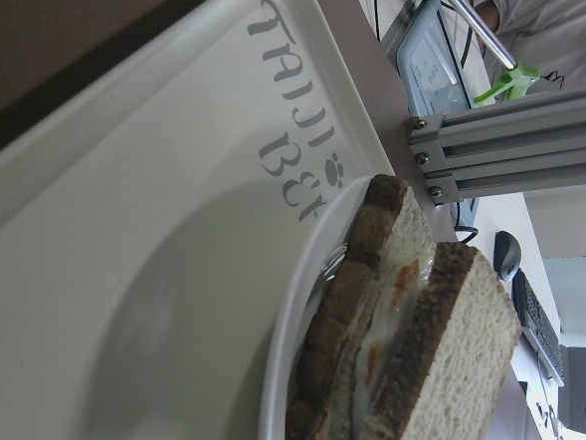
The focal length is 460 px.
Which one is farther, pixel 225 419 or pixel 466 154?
pixel 466 154

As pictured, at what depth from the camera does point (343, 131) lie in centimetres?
26.6

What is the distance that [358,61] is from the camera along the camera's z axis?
0.965 ft

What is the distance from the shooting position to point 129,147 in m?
0.152

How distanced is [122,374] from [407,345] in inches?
3.67

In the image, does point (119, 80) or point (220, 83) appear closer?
point (119, 80)

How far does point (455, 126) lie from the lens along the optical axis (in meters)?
0.333

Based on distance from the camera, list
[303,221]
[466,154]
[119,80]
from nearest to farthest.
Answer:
[119,80] → [303,221] → [466,154]

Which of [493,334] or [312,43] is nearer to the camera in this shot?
[493,334]

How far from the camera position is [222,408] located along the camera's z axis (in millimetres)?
171

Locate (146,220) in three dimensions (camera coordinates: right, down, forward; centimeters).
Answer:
(-4.8, 0.0, 15.4)

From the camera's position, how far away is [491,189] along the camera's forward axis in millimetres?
349

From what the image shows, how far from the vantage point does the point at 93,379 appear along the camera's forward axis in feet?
0.431

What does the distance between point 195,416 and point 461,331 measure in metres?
0.100

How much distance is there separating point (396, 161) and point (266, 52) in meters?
0.144

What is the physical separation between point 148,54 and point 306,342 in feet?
0.379

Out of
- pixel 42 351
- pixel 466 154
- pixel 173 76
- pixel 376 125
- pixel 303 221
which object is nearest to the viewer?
pixel 42 351

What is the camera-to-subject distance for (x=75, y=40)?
0.463 ft

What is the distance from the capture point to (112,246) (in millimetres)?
142

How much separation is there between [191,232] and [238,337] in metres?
0.046

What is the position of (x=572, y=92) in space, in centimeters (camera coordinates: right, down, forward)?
(18.1, -8.3, 29.9)

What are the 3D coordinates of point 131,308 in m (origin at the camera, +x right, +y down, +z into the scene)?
(-0.050, 0.028, 0.145)
